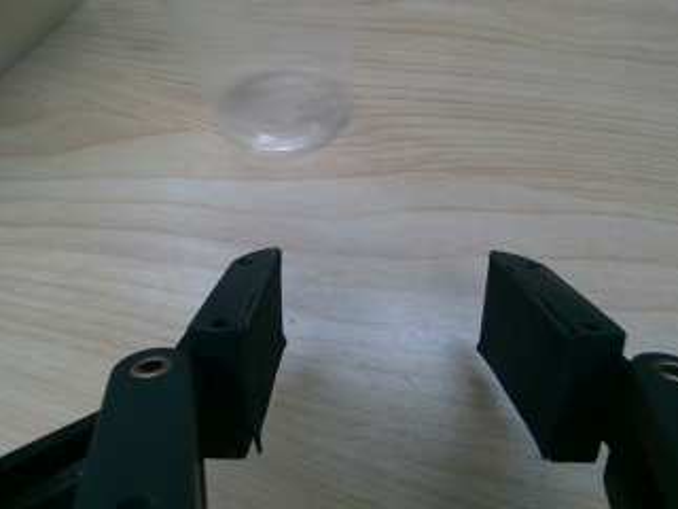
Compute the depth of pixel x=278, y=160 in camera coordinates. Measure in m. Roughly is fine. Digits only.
0.16

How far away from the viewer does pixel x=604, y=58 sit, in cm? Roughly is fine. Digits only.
17

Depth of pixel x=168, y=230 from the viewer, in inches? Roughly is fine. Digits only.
6

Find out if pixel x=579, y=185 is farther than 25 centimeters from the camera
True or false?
false

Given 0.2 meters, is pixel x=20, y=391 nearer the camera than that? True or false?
true

